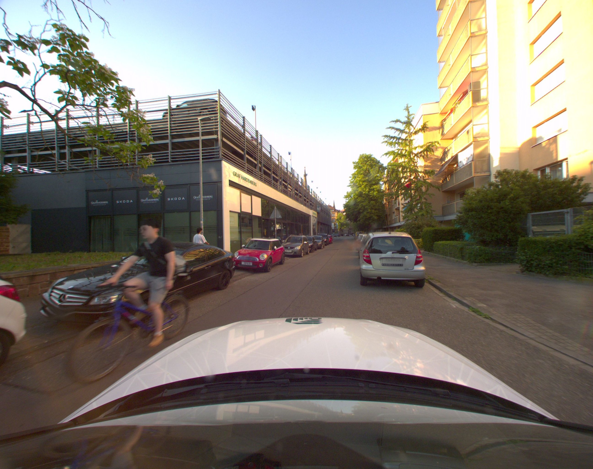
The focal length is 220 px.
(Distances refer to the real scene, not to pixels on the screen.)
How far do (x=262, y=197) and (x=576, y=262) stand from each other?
1667 centimetres

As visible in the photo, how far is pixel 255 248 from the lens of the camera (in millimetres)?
10373

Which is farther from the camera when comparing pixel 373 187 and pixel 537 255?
pixel 373 187

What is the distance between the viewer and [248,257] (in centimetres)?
954

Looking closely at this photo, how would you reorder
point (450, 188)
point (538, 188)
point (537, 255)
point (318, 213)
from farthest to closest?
point (318, 213) > point (450, 188) > point (538, 188) > point (537, 255)

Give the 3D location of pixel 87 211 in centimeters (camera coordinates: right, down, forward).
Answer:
(-1326, -136, 1382)

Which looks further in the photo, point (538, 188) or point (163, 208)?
point (163, 208)

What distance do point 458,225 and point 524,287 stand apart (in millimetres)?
6263

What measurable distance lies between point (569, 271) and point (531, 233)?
2.96 metres

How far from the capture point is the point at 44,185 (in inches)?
574

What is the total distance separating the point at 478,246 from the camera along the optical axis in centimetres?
906

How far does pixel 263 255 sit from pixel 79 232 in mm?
13249

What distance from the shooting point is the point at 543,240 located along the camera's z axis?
671 centimetres

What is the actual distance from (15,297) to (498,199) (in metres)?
14.1

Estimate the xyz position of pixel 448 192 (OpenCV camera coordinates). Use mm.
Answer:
(15669, -4275, 23555)

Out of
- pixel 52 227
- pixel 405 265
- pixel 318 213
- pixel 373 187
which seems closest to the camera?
pixel 405 265

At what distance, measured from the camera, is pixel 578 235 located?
6118 millimetres

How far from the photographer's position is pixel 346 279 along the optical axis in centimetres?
742

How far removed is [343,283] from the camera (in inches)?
272

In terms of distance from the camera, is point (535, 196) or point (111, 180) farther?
point (111, 180)

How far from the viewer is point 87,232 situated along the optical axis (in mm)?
13842

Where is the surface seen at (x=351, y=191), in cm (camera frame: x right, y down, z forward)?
(970, -790, 4254)

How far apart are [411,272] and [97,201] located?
17775 millimetres
